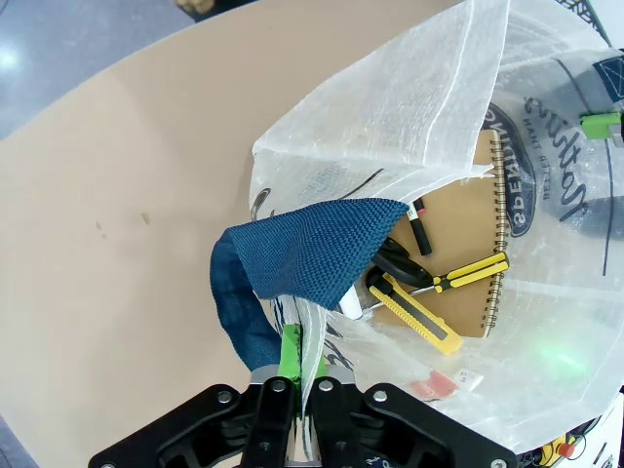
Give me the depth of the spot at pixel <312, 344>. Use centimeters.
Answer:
12
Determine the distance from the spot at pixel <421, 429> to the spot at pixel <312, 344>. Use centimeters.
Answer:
5
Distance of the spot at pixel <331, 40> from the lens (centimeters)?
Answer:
40
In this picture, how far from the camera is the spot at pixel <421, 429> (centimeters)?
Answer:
8
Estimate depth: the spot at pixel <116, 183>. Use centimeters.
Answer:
36
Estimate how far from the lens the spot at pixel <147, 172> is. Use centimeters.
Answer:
37
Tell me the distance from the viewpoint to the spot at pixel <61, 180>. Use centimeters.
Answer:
34
